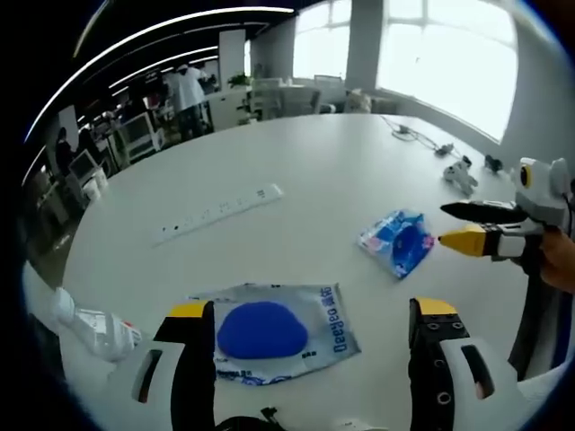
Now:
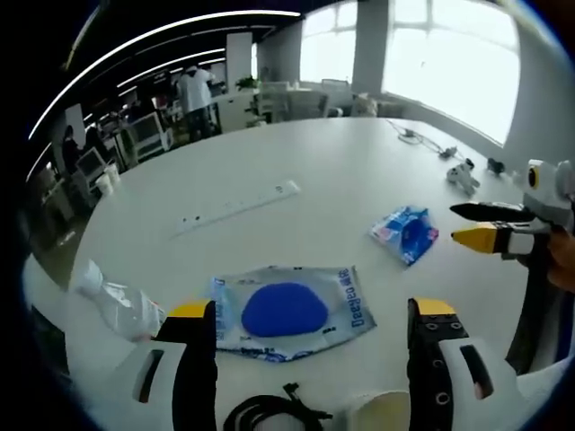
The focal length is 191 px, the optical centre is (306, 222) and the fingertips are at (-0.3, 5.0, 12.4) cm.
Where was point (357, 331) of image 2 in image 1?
[339, 357]
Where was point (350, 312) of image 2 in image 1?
[332, 335]
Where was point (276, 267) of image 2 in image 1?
[253, 284]
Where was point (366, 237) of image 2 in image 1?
[354, 246]
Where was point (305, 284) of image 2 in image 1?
[283, 303]
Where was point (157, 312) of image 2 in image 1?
[131, 334]
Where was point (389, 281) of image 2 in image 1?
[378, 297]
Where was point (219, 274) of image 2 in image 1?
[195, 291]
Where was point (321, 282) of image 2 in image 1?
[301, 302]
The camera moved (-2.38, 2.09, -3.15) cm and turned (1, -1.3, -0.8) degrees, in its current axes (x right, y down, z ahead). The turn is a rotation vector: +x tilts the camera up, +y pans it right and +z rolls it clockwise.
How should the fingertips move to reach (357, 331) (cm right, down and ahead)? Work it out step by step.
Match in image 1: (339, 357)
Lens distortion: too large to triangulate
Depth ≈ 20.8 cm
Right of the camera ≈ 6.5 cm
Down from the camera ≈ 13.9 cm
From the fingertips = (right, down, depth) - fingertips = (6.5, 13.9, 20.8) - (-0.3, 5.0, 12.4) = (6.8, 8.9, 8.4) cm
If I closed now, would that point be between the fingertips? no
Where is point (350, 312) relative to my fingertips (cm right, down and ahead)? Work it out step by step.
Match in image 1: (332, 335)
Lens distortion: too large to triangulate
Depth ≈ 22.6 cm
Right of the camera ≈ 5.8 cm
Down from the camera ≈ 11.8 cm
From the fingertips = (right, down, depth) - fingertips = (5.8, 11.8, 22.6) - (-0.3, 5.0, 12.4) = (6.1, 6.8, 10.2) cm
If I closed now, would that point be between the fingertips? no
